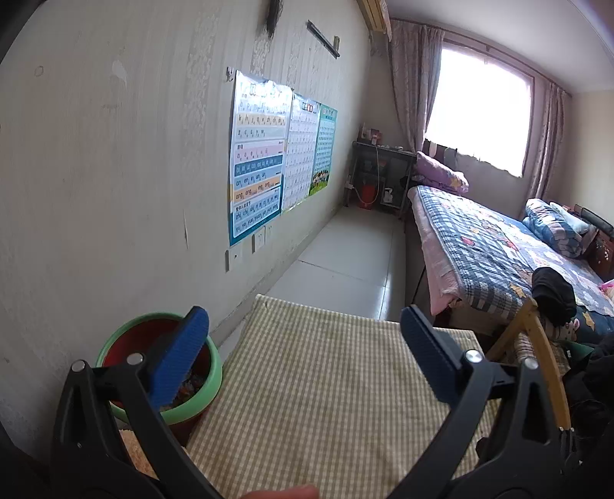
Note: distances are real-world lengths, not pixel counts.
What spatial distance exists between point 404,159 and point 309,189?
1514 mm

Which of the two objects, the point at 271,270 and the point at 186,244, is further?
the point at 271,270

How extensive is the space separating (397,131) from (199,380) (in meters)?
2.918

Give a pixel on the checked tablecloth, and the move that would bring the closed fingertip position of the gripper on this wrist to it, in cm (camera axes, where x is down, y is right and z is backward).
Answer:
(319, 384), offset (20.9, 2.3, -22.0)

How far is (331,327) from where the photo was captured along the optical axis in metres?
0.475

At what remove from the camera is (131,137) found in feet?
1.135

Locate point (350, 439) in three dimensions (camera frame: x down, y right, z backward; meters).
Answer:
(0.299, 0.067, -0.259)

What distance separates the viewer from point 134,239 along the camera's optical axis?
16.86 inches

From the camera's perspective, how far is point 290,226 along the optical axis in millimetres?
1330

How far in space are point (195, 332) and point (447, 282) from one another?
2.477 feet

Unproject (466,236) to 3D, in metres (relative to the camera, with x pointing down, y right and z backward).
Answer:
(-0.024, 0.776, -0.951)

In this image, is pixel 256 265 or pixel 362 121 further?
pixel 362 121

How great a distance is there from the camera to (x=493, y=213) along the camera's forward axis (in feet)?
5.403

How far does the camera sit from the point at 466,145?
222.3 cm

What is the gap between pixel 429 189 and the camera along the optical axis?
190.4cm

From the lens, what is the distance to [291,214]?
1.292 meters

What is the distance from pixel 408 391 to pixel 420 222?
3.910ft

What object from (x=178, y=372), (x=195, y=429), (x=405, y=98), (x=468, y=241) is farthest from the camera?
(x=405, y=98)
